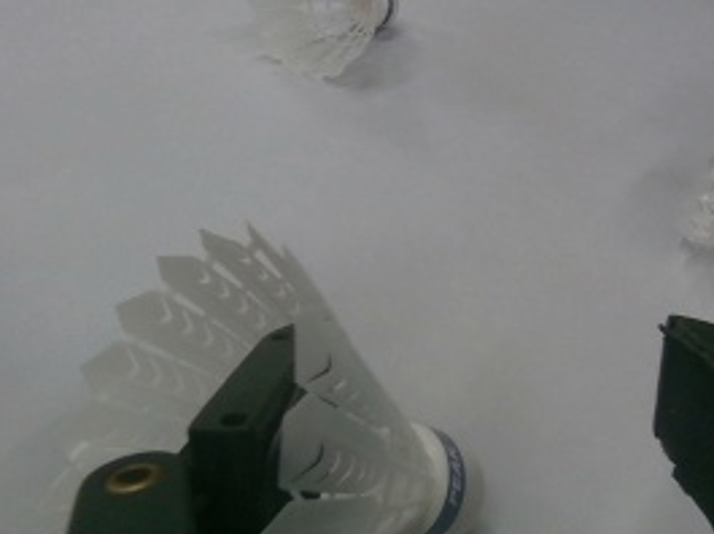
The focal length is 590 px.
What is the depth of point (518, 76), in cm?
29.8
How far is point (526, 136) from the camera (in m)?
0.261
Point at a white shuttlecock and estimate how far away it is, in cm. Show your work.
Position in the image: (313, 33)
Endpoints: (257, 39), (370, 39)
Apparent size = 370 − 257 = 113 px
Real size ≈ 5.7 cm
Distance = focal length × real size ÷ apparent size = 590 × 5.7 ÷ 113 = 29.8 cm
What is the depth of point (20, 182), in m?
0.203
